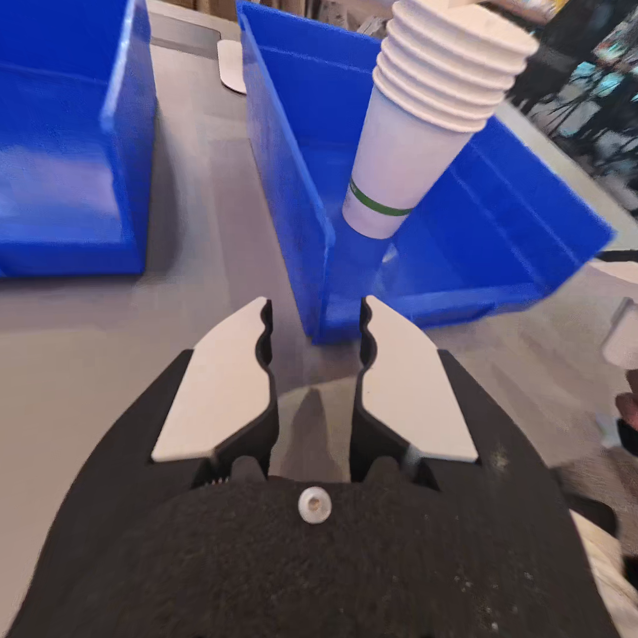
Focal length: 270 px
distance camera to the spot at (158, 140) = 26.6 cm
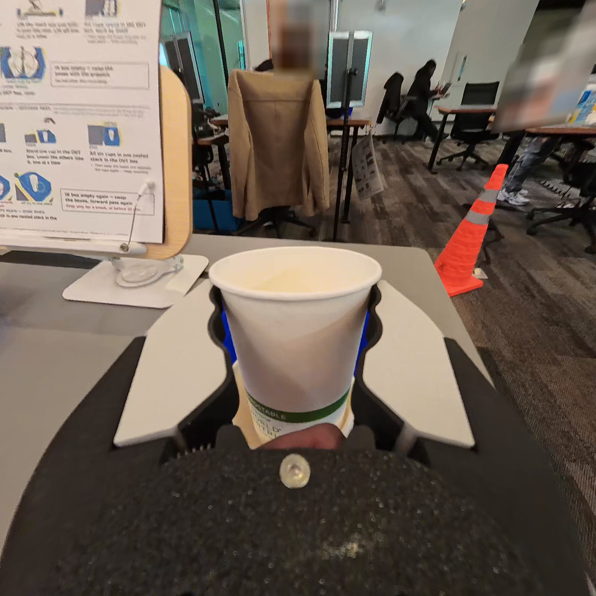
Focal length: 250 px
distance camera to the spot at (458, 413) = 6.4 cm
